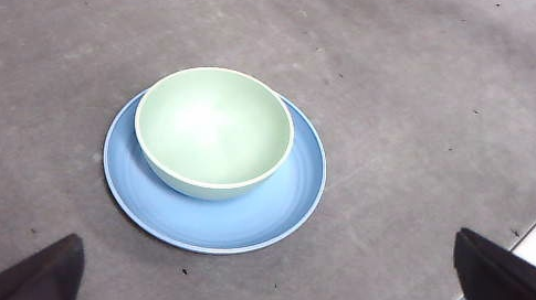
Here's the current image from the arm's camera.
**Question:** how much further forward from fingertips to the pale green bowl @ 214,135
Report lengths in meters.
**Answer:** Roughly 0.348 meters

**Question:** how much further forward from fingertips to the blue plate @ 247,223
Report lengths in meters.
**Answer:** Roughly 0.273 meters

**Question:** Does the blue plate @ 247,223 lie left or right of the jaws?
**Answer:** Left

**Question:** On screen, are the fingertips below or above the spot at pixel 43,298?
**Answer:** Above

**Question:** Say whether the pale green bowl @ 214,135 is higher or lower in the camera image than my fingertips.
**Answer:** Higher

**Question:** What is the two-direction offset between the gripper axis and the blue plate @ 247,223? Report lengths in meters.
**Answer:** 0.022 meters to the left, then 0.162 meters down

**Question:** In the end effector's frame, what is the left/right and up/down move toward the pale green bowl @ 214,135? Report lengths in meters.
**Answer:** 0.056 meters to the left, then 0.109 meters down

